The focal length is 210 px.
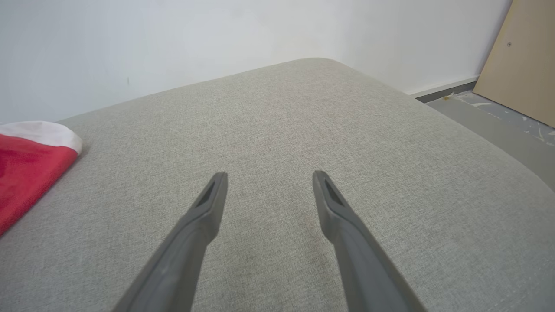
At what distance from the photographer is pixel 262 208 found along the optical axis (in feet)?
0.579

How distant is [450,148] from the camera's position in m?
0.208

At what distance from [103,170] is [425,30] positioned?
36.50 inches

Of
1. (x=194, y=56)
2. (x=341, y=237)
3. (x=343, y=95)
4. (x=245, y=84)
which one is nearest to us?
(x=341, y=237)

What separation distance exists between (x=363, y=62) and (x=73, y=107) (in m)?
0.837

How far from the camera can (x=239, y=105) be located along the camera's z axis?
0.298 meters

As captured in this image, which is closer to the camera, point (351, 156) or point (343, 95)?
point (351, 156)

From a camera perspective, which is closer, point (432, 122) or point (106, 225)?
point (106, 225)

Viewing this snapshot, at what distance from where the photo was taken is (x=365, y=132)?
9.09 inches

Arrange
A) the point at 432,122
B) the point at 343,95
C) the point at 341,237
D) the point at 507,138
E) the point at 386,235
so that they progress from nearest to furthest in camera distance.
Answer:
1. the point at 341,237
2. the point at 386,235
3. the point at 432,122
4. the point at 343,95
5. the point at 507,138

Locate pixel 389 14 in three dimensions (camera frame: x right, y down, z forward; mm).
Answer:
(333, -468, 612)

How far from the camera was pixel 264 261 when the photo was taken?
14.9 cm

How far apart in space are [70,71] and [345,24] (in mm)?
722

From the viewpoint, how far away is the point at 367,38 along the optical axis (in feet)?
2.091

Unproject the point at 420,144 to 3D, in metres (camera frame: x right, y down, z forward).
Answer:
(0.146, -0.028, 0.213)

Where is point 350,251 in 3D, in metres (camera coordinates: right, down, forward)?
(0.023, 0.025, 0.067)

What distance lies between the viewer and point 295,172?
0.651ft

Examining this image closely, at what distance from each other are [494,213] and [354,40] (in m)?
0.641

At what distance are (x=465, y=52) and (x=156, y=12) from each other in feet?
3.386

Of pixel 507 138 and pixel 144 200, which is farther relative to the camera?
pixel 507 138

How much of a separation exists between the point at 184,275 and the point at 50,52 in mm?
686

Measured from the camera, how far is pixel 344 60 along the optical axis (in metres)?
0.654

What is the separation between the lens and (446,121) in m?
0.250
